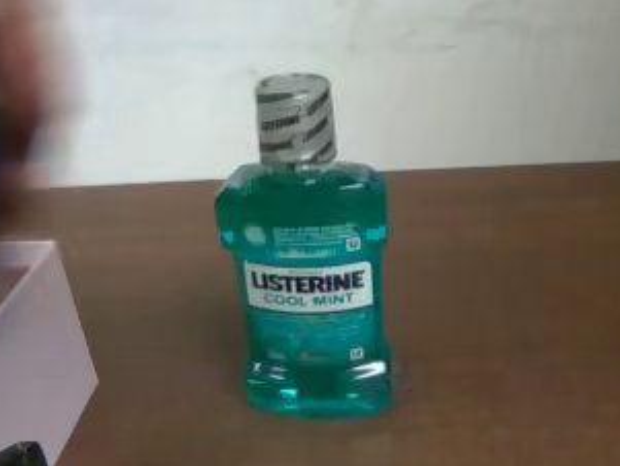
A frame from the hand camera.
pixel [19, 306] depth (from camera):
12.3 in
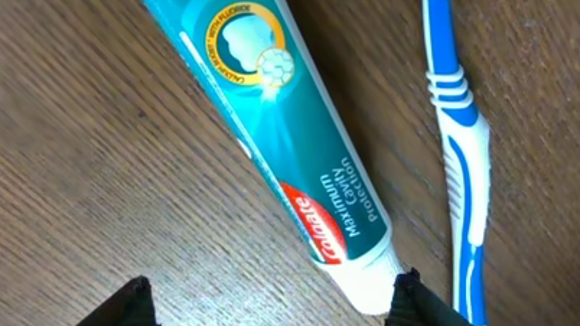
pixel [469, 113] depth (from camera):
4.3 in
